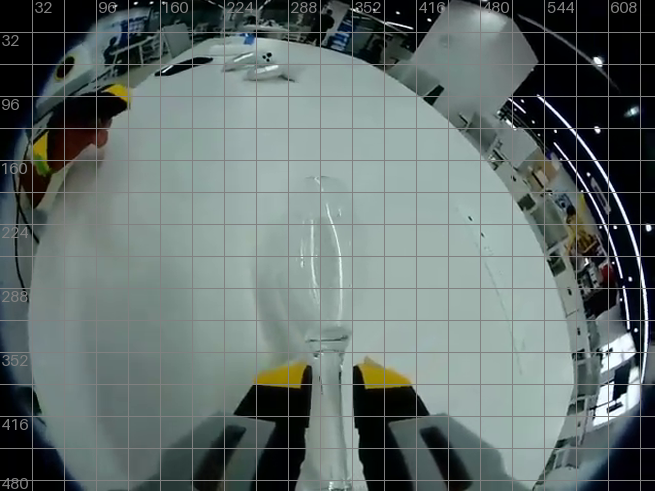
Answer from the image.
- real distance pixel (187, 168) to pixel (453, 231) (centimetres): 34.6
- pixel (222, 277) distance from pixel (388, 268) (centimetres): 14.4
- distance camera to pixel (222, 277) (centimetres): 14.2
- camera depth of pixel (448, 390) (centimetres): 16.1
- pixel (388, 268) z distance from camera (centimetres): 20.0
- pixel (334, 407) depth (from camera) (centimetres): 12.1
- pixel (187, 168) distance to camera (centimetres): 17.1
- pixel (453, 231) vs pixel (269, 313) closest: pixel (269, 313)
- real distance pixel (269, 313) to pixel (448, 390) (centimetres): 18.3
